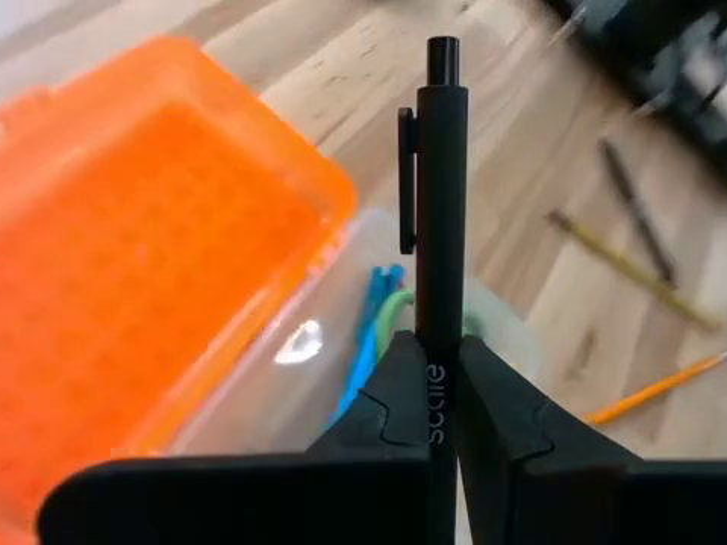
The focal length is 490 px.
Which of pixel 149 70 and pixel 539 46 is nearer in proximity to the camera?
pixel 149 70

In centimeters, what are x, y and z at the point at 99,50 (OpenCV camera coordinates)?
(-14.5, -12.2, 28.2)

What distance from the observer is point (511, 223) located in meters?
0.351

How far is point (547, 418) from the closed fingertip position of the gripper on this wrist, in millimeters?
42

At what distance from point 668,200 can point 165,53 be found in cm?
42.3

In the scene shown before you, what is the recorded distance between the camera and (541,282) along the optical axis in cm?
34.2

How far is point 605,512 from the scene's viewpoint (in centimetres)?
4.1

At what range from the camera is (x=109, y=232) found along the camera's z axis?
248mm

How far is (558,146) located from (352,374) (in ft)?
0.888

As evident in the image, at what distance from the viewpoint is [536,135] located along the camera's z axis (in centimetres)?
39.3

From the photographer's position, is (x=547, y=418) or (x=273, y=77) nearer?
(x=547, y=418)

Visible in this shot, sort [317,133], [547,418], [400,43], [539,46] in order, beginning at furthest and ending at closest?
[539,46] > [400,43] > [317,133] > [547,418]

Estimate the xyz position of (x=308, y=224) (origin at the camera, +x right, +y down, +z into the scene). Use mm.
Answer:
(-31, -27, 286)

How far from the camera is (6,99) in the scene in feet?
0.842

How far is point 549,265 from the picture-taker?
0.350m

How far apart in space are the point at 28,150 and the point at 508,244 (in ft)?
0.914

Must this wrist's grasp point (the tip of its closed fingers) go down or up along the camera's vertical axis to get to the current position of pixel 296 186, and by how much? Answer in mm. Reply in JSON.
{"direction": "up", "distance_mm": 70}

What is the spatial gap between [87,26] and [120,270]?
146mm

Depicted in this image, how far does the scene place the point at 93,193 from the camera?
0.824 ft

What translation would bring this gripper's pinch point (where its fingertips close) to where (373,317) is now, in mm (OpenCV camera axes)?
(-13, 5, 165)

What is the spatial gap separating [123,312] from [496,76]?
328 millimetres

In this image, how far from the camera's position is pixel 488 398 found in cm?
7.4

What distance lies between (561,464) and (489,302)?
0.267m

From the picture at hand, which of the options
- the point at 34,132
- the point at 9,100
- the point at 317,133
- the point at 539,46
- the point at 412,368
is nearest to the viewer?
the point at 412,368

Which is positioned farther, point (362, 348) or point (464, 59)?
point (464, 59)

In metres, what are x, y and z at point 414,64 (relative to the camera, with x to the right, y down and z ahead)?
(0.039, -0.157, 0.368)

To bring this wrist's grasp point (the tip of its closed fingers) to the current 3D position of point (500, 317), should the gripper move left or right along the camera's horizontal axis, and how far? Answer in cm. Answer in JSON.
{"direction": "right", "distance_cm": 7.1}
